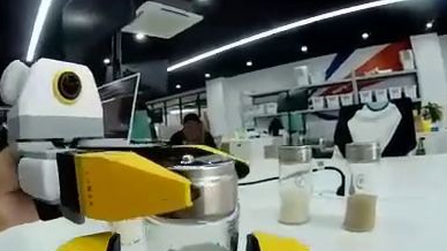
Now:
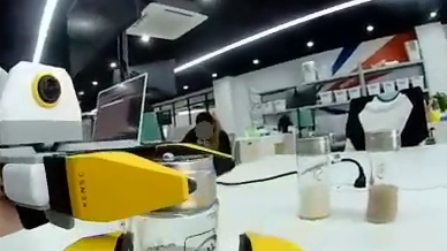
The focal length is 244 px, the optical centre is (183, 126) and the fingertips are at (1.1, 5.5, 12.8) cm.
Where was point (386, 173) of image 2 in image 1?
[366, 183]
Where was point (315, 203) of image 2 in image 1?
[294, 209]
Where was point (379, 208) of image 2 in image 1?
[357, 217]
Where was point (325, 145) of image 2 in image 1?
[306, 154]
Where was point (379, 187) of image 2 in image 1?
[358, 196]
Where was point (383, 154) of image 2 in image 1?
[363, 166]
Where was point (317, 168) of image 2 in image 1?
[298, 175]
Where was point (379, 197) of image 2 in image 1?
[358, 206]
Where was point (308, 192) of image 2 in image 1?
[288, 198]
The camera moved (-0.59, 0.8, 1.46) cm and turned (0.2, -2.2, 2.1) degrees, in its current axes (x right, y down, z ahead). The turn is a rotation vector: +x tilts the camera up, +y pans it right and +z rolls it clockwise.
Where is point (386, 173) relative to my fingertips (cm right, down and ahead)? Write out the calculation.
In image 1: (366, 183)
Lens distortion: too large to triangulate
Depth ≈ 22.3 cm
Right of the camera ≈ 25.6 cm
Down from the camera ≈ 5.9 cm
From the fingertips = (right, down, depth) - fingertips = (25.6, 5.9, 22.3) - (1.1, 5.5, 12.8) = (24.5, 0.4, 9.5) cm
Between the fingers? no
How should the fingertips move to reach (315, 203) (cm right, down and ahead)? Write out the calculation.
In image 1: (294, 209)
Lens distortion: too large to triangulate
Depth ≈ 30.2 cm
Right of the camera ≈ 19.0 cm
Down from the camera ≈ 11.1 cm
From the fingertips = (right, down, depth) - fingertips = (19.0, 11.1, 30.2) - (1.1, 5.5, 12.8) = (17.9, 5.6, 17.4) cm
Between the fingers? no
